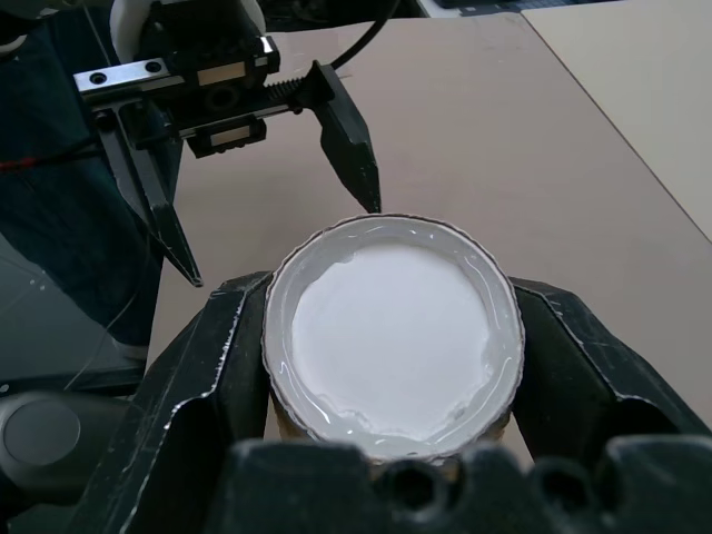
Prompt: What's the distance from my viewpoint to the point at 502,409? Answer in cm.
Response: About 7.2 cm.

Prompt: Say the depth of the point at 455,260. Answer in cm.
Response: Approximately 9.0 cm.

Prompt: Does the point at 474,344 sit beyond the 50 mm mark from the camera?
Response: Yep.

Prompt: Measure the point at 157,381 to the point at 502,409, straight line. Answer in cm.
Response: About 5.4 cm.

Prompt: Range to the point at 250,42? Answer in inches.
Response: The camera is 7.2 in from the point at 250,42.

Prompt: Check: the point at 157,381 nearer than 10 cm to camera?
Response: Yep.

